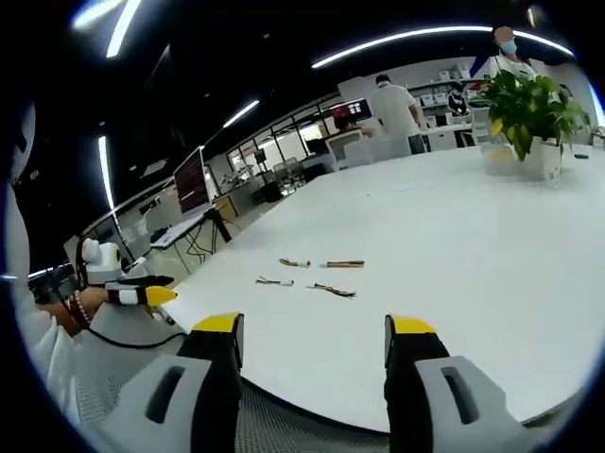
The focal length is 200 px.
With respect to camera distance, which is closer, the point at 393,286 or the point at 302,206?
the point at 393,286

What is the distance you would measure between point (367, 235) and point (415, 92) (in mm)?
5755

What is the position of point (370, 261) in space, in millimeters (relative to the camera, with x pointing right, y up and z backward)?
(102, -54, -323)

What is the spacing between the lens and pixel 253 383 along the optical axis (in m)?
0.182

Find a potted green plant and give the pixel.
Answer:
(529, 109)

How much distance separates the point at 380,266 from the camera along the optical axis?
0.991ft

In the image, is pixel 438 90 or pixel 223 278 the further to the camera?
pixel 438 90

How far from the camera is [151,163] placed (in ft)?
12.693

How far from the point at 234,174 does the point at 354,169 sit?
5196mm

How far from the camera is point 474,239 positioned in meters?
0.248

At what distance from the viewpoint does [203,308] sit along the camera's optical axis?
37.2 cm

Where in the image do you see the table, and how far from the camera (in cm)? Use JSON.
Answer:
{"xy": [454, 245], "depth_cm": 26.0}

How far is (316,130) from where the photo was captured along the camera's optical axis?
5233 millimetres

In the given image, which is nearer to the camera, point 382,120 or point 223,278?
point 223,278

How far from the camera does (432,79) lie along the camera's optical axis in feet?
11.393

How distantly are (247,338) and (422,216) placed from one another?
405mm

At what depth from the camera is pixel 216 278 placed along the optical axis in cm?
48.5

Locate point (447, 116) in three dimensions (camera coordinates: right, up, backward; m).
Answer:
(3.658, 3.014, -3.716)

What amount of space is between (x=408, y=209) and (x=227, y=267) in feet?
1.659
